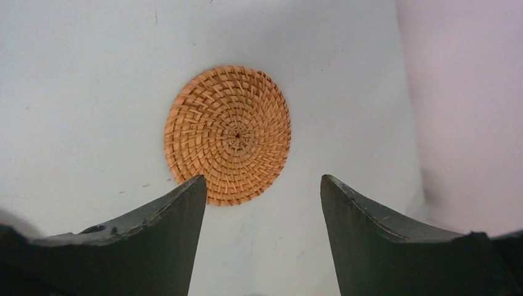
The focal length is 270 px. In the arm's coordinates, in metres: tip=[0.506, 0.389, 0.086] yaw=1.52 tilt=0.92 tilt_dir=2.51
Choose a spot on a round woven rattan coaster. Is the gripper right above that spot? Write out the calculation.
Round woven rattan coaster: at (227, 137)
Spot straight below the gripper: (216, 161)
Offset right in the picture ≈ 0.009 m
Offset up in the picture ≈ 0.017 m
Picture right, in the arm's axes = (cos(yaw), sin(yaw)) = (cos(1.52), sin(1.52)) = (0.051, 0.999)
Picture up, in the arm's axes = (-sin(yaw), cos(yaw)) = (-0.999, 0.051)
Move = offset right * picture right + offset up * picture up = 0.009 * (0.051, 0.999) + 0.017 * (-0.999, 0.051) = (-0.017, 0.010) m
New position = tip + move = (0.506, 0.389) + (-0.017, 0.010) = (0.489, 0.399) m
Distance to move = sqrt((-0.017)^2 + 0.010^2) = 0.01972 m
Lined up (within 0.02 m)? 0.01972 < 0.02, so yes
